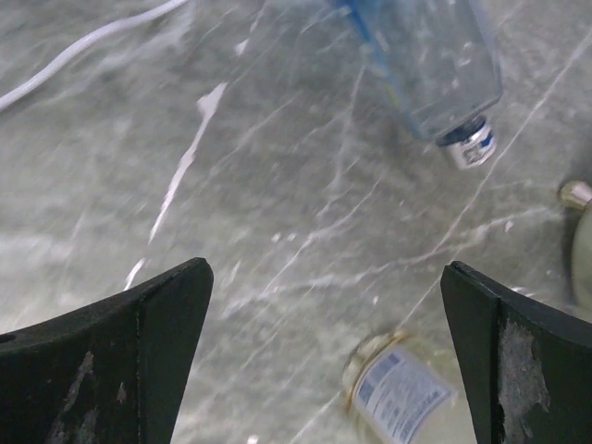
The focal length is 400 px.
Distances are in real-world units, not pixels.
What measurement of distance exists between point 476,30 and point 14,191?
253mm

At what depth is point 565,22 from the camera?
12.45 inches

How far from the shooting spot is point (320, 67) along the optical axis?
256 mm

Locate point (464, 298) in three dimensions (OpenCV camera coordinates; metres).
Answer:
(0.052, 0.023, 0.118)

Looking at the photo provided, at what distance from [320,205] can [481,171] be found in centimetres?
14.3

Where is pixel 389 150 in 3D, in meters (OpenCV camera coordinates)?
(0.068, -0.051, 0.282)

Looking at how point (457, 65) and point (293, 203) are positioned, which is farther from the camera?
point (293, 203)

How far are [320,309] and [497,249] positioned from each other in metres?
0.168

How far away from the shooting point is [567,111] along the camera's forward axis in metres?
0.333

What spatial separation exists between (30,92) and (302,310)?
0.647 ft

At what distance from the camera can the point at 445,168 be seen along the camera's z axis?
30.1cm

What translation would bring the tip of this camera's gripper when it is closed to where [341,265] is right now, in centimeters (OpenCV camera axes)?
(2.2, 1.3, 13.6)

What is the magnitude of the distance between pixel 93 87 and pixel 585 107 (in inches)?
15.40

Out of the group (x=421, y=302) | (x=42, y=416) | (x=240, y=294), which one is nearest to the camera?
(x=42, y=416)

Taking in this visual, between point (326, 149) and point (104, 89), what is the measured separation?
0.130m

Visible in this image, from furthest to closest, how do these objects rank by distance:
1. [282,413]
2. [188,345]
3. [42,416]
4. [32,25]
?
[282,413], [32,25], [188,345], [42,416]

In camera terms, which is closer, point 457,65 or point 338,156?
point 457,65

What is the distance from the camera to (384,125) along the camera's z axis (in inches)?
10.93

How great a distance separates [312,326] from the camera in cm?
28.5

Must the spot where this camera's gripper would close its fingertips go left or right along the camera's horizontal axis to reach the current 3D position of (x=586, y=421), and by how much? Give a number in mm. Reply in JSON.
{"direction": "right", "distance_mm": 35}

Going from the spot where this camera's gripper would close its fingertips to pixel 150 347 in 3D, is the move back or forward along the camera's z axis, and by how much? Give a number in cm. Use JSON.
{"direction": "back", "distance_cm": 4.0}

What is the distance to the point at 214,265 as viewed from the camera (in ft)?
0.840

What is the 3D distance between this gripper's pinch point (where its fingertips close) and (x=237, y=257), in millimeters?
121

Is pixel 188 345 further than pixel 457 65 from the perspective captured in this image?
No

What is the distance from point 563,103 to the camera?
0.330 m

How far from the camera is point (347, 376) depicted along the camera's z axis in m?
0.299

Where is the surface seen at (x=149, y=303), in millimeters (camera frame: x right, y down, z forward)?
(-38, 21, 109)
